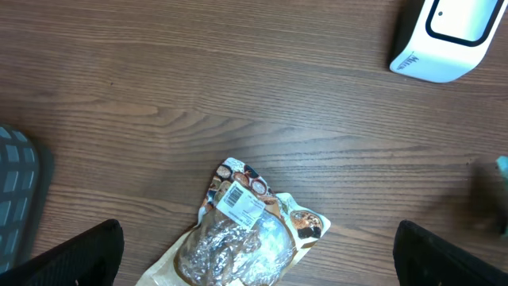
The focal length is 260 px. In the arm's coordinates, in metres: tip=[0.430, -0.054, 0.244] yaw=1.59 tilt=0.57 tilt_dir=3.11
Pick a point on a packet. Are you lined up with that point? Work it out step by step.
Packet: pixel (255, 233)
Spot straight below the gripper: (248, 191)
Gap right in the image: about 0.009 m
Gap up in the image: about -0.049 m
Image right, in the arm's axes = (cos(yaw), sin(yaw)) = (cos(1.59), sin(1.59)) = (-0.019, 1.000)
Image up, in the arm's axes = (-sin(yaw), cos(yaw)) = (-1.000, -0.019)
Move = gap right * image right + gap up * image up = 0.009 * (-0.019, 1.000) + (-0.049) * (-1.000, -0.019) = (0.049, 0.010) m
Target = tip + move = (0.430, -0.054) + (0.049, 0.010) = (0.479, -0.044) m
Length of the move = sqrt(0.049^2 + 0.010^2) = 0.050 m
Lined up (within 0.02 m)? 0.050 >= 0.02, so no
